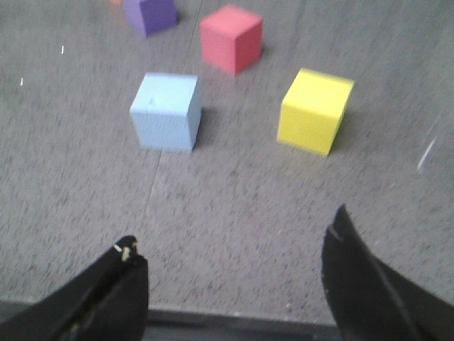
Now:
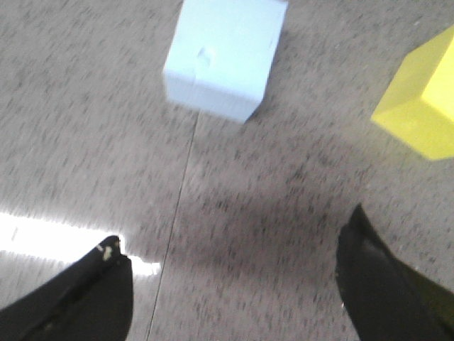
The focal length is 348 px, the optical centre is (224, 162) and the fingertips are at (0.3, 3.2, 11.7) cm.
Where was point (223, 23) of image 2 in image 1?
[162, 88]
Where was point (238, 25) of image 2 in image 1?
[171, 88]
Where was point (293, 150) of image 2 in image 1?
[228, 160]
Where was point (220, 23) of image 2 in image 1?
[161, 88]
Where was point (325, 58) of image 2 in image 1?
[241, 117]
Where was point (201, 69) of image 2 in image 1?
[151, 108]
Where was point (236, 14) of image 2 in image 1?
[170, 84]
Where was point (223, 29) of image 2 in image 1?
[163, 90]
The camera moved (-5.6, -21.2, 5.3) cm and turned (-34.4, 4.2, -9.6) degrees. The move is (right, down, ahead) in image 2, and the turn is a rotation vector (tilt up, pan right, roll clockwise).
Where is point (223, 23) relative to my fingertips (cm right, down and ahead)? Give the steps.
Same point in image 1: (162, 88)
Lens distortion: small
With the camera's turn undone = (162, 88) rotated by (34.4, -4.2, 9.6) degrees = (144, -227)
Parallax in y = -227 − 23 = -250 px
Pixels from centre = -227 − 162 = -389 px
Depth = (focal length × move down − pixels from centre × move ahead) / parallax = (348 × (-21.2) − (-389) × 5.3) / (-250) = (-7377.6 − (-2061.7)) / (-250) = -5315.9 / (-250) = 21.3 cm
Right of the camera = (x − centre x) × depth / focal length = (223 − 224) × 21.3 / 348 = -0.1 cm
Down from the camera = (y − centre y) × depth / focal length = (23 − 162) × 21.3 / 348 = -8.5 cm
Offset = (right, down, depth) − fingertips = (-0.1, -8.5, 21.3) − (0.3, 3.2, 11.7) = (-0.4, -11.7, 9.6) cm
If I closed now, would that point be between the fingertips? no
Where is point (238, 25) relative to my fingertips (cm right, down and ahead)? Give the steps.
Same point in image 1: (171, 88)
Lens distortion: small
With the camera's turn undone = (171, 88) rotated by (34.4, -4.2, 9.6) degrees = (157, -224)
Parallax in y = -224 − 25 = -249 px
Pixels from centre = -224 − 162 = -386 px
Depth = (focal length × move down − pixels from centre × move ahead) / parallax = (348 × (-21.2) − (-386) × 5.3) / (-249) = (-7377.6 − (-2045.8)) / (-249) = -5331.8 / (-249) = 21.4 cm
Right of the camera = (x − centre x) × depth / focal length = (238 − 224) × 21.4 / 348 = 0.9 cm
Down from the camera = (y − centre y) × depth / focal length = (25 − 162) × 21.4 / 348 = -8.4 cm
Offset = (right, down, depth) − fingertips = (0.9, -8.4, 21.4) − (0.3, 3.2, 11.7) = (0.6, -11.6, 9.7) cm
If I closed now, would that point be between the fingertips? no
